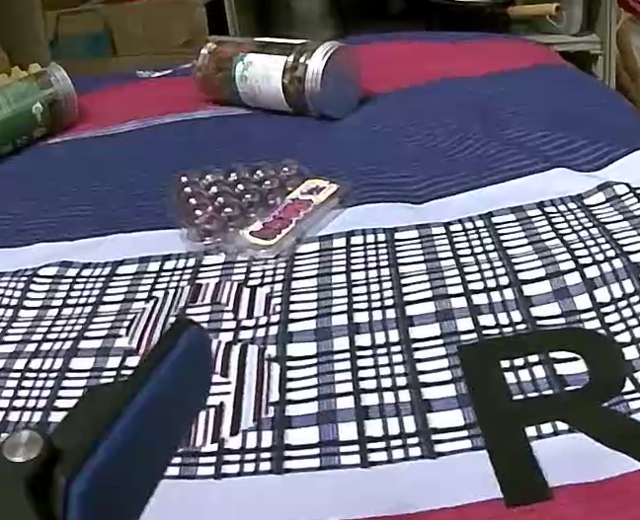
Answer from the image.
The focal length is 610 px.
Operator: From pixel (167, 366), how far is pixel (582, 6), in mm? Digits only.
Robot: 1143
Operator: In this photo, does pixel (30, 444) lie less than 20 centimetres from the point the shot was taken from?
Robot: yes
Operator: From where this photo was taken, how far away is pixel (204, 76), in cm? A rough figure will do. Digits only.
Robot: 50
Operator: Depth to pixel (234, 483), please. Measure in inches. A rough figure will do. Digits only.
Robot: 8
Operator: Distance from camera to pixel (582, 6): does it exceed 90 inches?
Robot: no
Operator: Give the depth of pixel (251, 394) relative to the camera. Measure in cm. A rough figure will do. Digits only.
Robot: 23
